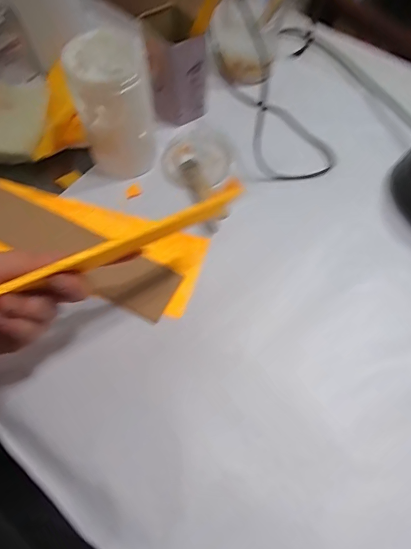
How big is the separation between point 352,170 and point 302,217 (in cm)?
9.6

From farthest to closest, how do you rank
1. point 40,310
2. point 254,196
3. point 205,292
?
point 254,196
point 205,292
point 40,310

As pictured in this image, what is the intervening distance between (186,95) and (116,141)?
116mm

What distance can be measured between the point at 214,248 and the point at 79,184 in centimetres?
19.4

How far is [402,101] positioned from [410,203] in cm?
18.9

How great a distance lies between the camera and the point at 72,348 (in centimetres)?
40.4

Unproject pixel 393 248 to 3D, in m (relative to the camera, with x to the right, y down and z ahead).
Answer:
(0.218, -0.030, 0.455)

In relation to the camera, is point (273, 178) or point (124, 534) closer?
point (124, 534)

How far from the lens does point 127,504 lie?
1.118ft

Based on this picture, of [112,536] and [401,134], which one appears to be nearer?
[112,536]

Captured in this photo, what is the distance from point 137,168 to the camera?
1.672 ft

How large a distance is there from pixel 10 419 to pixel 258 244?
313 millimetres

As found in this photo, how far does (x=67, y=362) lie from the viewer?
0.399 m

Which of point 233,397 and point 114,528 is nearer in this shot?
point 114,528

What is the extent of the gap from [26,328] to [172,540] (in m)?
0.214

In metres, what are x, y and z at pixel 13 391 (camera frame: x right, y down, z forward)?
(-0.188, 0.115, 0.385)

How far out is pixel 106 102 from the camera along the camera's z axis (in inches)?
15.47

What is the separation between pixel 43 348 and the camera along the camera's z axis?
398 millimetres

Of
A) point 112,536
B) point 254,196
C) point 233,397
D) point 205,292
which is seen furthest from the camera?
point 254,196

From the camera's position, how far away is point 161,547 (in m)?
0.324

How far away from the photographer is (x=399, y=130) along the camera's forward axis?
523mm

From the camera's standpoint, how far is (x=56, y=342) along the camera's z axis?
40.3 centimetres

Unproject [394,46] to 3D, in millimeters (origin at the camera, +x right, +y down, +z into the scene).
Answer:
(396, -479, 825)
